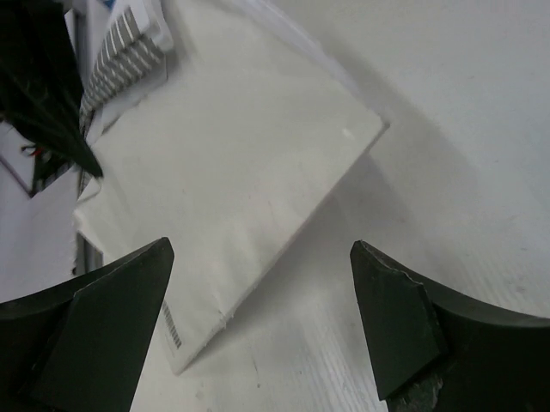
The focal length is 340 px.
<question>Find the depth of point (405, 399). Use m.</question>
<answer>Roughly 0.091 meters.</answer>
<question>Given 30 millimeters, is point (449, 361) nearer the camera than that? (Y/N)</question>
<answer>N</answer>
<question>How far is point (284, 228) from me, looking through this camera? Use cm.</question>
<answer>Somewhere near 21.3 centimeters.</answer>
